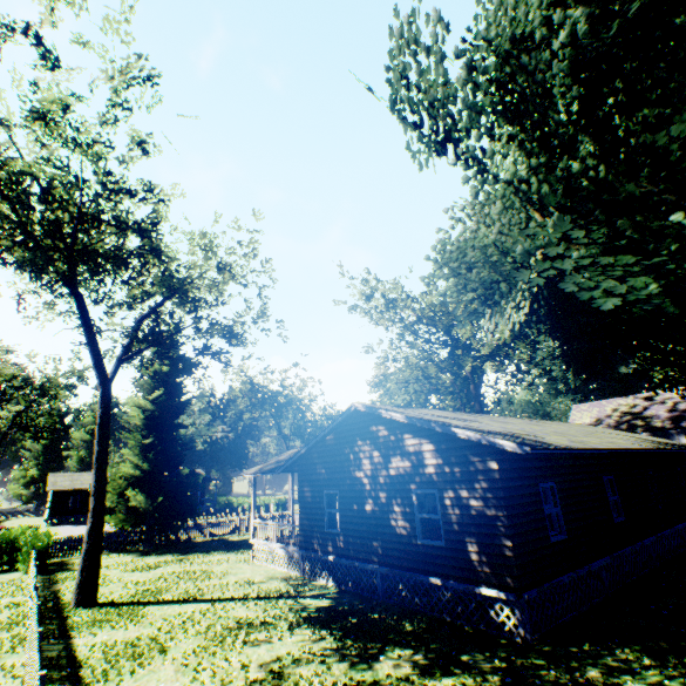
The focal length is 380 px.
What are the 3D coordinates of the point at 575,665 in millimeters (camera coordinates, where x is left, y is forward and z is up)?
(-4914, 7878, -6861)

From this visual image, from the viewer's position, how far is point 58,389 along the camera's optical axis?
44.3 m

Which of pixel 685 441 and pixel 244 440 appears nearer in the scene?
pixel 685 441

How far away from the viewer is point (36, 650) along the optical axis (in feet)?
21.0

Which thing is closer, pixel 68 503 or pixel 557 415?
pixel 68 503

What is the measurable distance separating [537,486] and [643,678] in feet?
14.7

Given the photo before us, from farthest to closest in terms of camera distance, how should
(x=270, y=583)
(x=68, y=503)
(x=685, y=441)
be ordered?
1. (x=68, y=503)
2. (x=685, y=441)
3. (x=270, y=583)

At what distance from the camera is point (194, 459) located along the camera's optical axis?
69.4m

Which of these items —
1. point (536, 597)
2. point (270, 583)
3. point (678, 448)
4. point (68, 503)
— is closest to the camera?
point (536, 597)

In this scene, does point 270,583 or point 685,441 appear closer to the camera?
point 270,583

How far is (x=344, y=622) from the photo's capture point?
1070 cm

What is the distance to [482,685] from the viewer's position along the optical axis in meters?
7.28

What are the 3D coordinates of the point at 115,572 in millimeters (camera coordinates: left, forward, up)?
(11645, 18634, -11810)

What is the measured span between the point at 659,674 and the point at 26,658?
14001mm

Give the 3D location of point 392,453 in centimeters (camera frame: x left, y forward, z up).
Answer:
(-173, 1319, -394)

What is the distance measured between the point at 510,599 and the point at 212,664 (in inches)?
291

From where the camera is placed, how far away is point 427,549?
448 inches

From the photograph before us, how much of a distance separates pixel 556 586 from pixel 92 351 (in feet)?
62.9

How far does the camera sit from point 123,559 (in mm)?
21958

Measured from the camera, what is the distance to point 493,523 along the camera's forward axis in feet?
32.7

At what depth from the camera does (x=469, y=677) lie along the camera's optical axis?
760cm

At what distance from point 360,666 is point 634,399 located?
48421 mm

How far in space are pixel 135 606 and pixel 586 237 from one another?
2202cm
